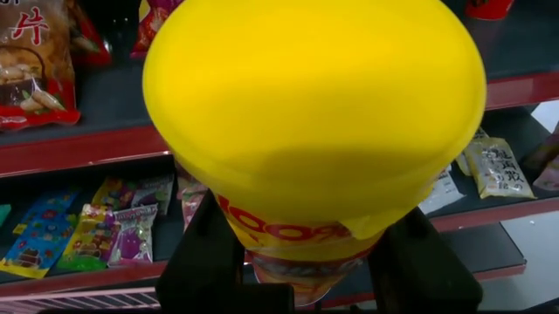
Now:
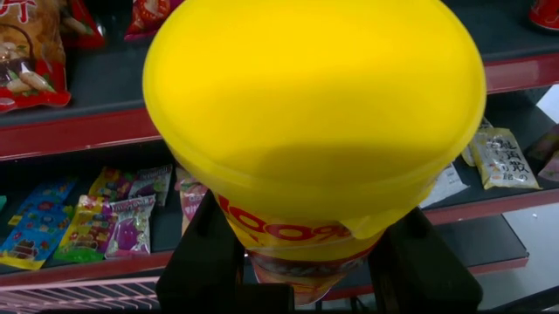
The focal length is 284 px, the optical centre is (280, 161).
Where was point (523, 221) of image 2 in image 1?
[521, 230]
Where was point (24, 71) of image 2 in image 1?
[37, 90]
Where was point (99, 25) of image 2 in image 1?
[106, 43]
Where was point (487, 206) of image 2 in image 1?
[485, 214]
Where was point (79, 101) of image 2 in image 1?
[89, 119]
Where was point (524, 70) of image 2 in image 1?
[512, 89]
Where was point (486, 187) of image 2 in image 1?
[482, 197]
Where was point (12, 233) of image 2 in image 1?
[17, 242]
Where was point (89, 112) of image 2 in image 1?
[98, 130]
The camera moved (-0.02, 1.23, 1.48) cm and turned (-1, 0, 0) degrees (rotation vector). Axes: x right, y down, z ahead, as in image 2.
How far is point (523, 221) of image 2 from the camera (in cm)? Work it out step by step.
In image 1: (521, 230)
Lens distortion: small
With the camera's turn undone = (521, 230) rotated by (1, 0, 0) degrees = (520, 225)
Disparity in y = 225 - 221 = 4 px, too small to triangulate
Depth ~ 102.0 cm
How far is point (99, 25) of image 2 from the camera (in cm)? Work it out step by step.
In image 1: (106, 43)
Lens distortion: small
With the camera's turn undone = (106, 43) rotated by (1, 0, 0) degrees = (105, 37)
Disparity in y = 37 - 25 = 12 px
Pixels from centre = 37 - 161 = -124 px
Depth = (focal length * move down - pixels from centre * move ahead) / disparity = (284 * 1.23 - (-124) * 1.48) / 12 = (349.32 - (-183.52)) / 12 = 532.84 / 12 = 44.4 cm
